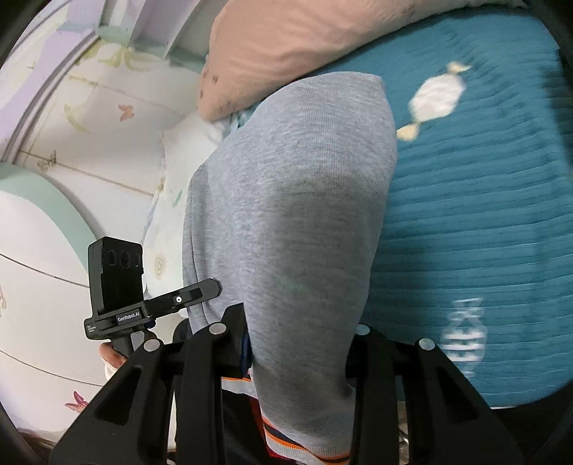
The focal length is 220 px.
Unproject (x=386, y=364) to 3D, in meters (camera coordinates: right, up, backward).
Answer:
(0.033, -0.044, -0.059)

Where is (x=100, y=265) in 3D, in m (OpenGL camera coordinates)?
(-0.218, -0.038, -0.187)

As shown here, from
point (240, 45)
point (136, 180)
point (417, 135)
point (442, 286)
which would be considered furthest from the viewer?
point (136, 180)

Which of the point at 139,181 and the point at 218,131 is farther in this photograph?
the point at 139,181

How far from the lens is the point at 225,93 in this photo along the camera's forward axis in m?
0.422

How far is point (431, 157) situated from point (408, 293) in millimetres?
140

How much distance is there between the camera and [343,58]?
31.6cm

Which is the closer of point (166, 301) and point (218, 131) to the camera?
point (166, 301)

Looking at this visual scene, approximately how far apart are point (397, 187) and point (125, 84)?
1102mm

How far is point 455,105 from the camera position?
6.66 inches

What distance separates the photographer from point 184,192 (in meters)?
0.569

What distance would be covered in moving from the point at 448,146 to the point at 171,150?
767 millimetres

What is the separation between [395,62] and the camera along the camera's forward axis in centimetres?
23.5

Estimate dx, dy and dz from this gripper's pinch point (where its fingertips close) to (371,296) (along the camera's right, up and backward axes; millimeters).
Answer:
(84, -28, -78)

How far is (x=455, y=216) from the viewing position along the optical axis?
156mm

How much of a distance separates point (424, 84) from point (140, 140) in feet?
3.064

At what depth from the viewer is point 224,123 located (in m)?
0.561

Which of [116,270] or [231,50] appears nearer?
[116,270]

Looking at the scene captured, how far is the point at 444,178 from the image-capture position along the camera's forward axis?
170 millimetres

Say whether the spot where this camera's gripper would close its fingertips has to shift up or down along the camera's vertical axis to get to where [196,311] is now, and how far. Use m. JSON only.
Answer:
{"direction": "down", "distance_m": 0.040}

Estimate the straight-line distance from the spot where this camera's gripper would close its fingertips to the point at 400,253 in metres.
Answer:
0.128

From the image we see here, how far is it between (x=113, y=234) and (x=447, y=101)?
959mm

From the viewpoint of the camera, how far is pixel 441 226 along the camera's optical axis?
16.7cm

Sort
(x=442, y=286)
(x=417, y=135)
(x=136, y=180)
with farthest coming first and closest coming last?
(x=136, y=180)
(x=417, y=135)
(x=442, y=286)

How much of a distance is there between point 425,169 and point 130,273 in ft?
1.222

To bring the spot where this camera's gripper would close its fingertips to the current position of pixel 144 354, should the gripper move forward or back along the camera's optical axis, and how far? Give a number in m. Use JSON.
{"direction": "back", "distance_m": 0.071}

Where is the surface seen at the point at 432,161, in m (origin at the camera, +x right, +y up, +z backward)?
(0.148, 0.073, -0.182)
